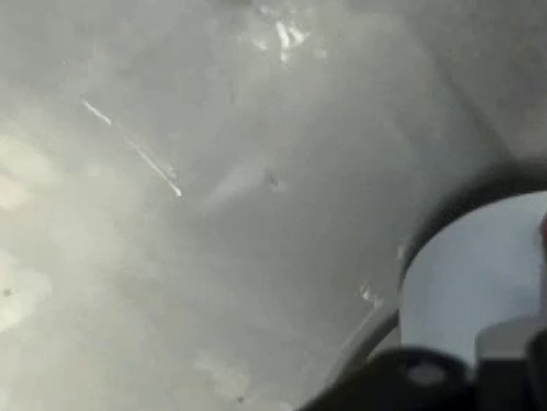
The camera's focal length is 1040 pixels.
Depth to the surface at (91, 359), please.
It's about 26.8 centimetres away.
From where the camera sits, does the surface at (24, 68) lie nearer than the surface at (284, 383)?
Yes.
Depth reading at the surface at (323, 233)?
I'd say 24.2 centimetres.
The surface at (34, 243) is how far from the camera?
Roughly 25.0 centimetres.
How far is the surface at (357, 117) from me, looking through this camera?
It's 22.4 centimetres away.
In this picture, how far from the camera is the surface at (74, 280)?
Its depth is about 25.5 centimetres.
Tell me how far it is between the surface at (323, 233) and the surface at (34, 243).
My estimate is 6.5 centimetres.
